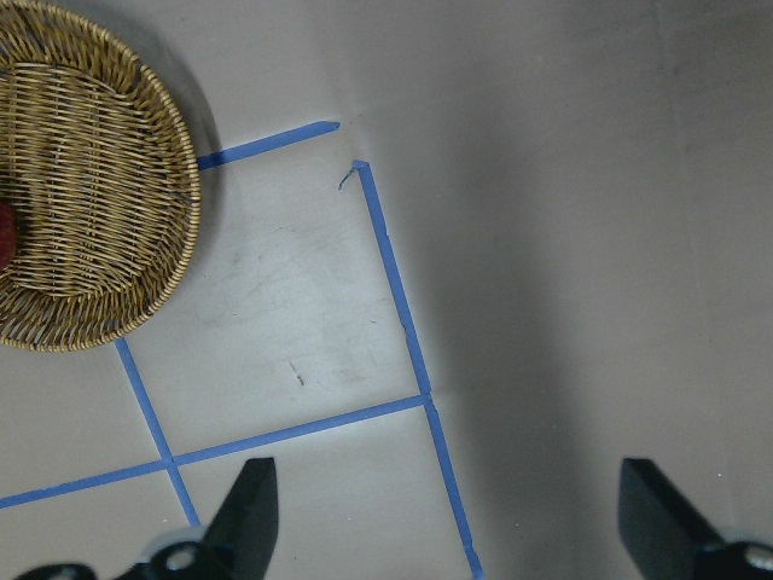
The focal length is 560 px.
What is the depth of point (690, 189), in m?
0.44
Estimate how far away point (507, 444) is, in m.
0.49
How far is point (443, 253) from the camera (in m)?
0.45
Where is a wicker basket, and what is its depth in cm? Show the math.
Location: (100, 174)
Edges: (100, 28), (100, 343)
Span in pixels = 343 − 28 = 315 px
True span ≈ 22.9 cm
Distance from the camera = focal length × true span / span in pixels = 560 × 22.9 / 315 = 40.7 cm
